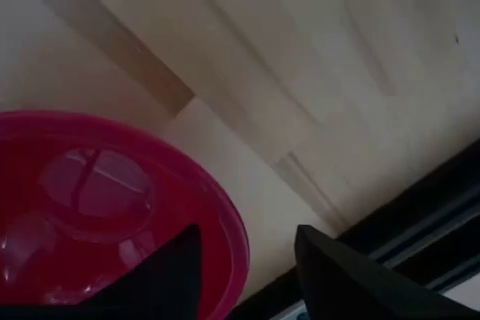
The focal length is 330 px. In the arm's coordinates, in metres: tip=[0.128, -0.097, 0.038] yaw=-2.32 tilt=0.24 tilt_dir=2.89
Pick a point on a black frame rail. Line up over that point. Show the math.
Black frame rail: at (436, 231)
Spot straight below the gripper: (247, 237)
Error right in the picture ≈ 0.108 m
Error up in the picture ≈ -0.038 m
Picture right, in the arm's axes = (cos(yaw), sin(yaw)) = (cos(-2.32), sin(-2.32)) = (-0.681, -0.732)
Picture up, in the arm's axes = (-sin(yaw), cos(yaw)) = (0.732, -0.681)
Move = error right * picture right + error up * picture up = 0.108 * (-0.681, -0.732) + (-0.038) * (0.732, -0.681) = (-0.101, -0.053) m
New position = tip + move = (0.128, -0.097) + (-0.101, -0.053) = (0.027, -0.150) m
Length of the move = sqrt((-0.101)^2 + (-0.053)^2) = 0.114 m
Already lined up (within 0.02 m)? 0.114 >= 0.02, so no
